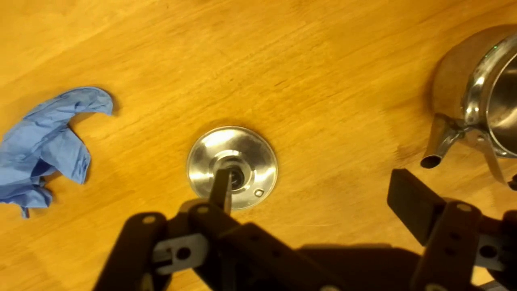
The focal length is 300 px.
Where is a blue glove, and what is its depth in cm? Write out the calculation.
Pixel: (42, 148)
Opposite edges: (30, 112), (77, 182)
Apparent size = √((77 - 30)² + (182 - 112)²) = 84 px
Physical size ≈ 8.2 cm
Distance from the camera = focal length · physical size / apparent size = 300 · 8.2 / 84 = 29.3 cm
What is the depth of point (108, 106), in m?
0.288
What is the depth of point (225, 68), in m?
0.288
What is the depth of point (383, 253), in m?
0.094
